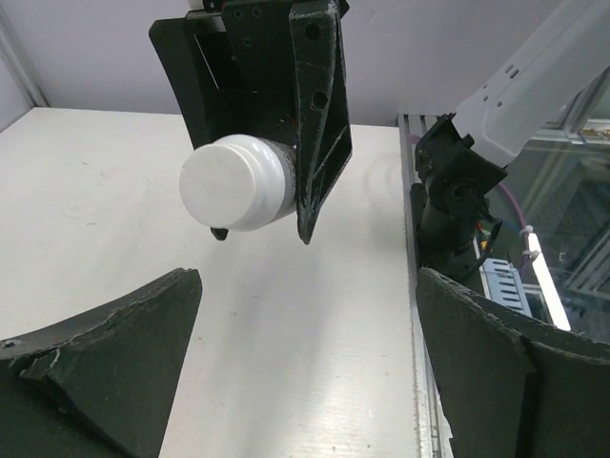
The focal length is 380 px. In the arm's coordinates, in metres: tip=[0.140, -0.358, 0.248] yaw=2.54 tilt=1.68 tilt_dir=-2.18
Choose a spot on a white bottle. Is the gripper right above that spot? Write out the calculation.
White bottle: pixel (238, 186)
Spot straight below the gripper: (313, 452)
Gap right in the image ≈ -0.030 m
Gap up in the image ≈ 0.040 m
Image right, in the arm's axes = (cos(yaw), sin(yaw)) = (cos(2.54), sin(2.54)) = (-0.824, 0.566)
Image up, in the arm's axes = (-sin(yaw), cos(yaw)) = (-0.566, -0.824)
Move = gap right · image right + gap up · image up = -0.030 · (-0.824, 0.566) + 0.040 · (-0.566, -0.824) = (0.002, -0.050) m
New position = tip + move = (0.140, -0.358) + (0.002, -0.050) = (0.142, -0.408) m
Distance to move = √(0.002² + (-0.050)²) = 0.050 m
Lined up (within 0.02 m)? 0.050 ≥ 0.02, so no
